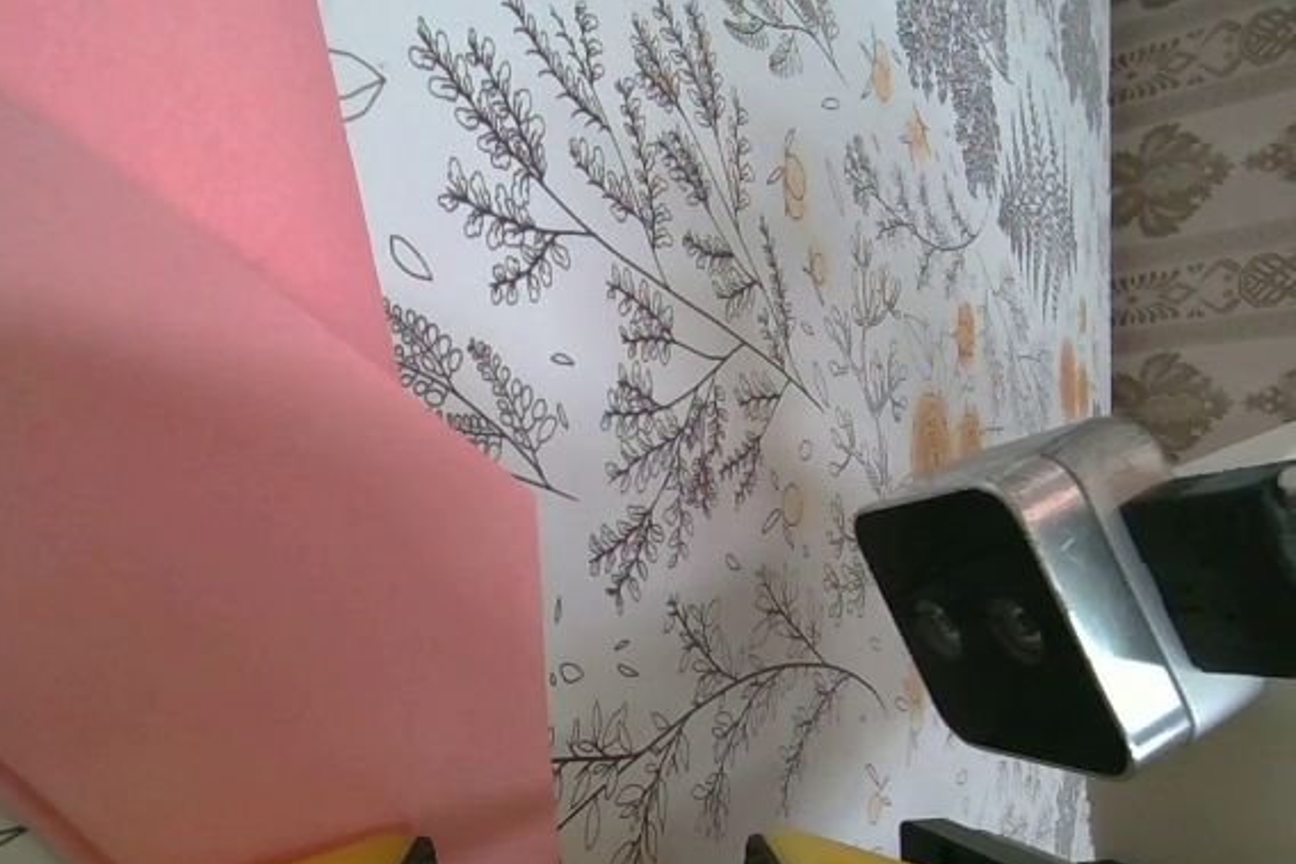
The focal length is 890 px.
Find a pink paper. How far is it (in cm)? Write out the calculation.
Location: (172, 568)
Opposite edges: (5, 789), (360, 358)
Span in the image = sqrt((360 - 5)**2 + (789 - 358)**2) = 558 px
Actual span ~ 4.9 cm
Distance from the camera = focal length * actual span / span in the image = 890 * 4.9 / 558 = 7.8 cm
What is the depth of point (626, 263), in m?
0.140
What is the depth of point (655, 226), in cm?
14.6
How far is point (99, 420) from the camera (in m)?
0.070
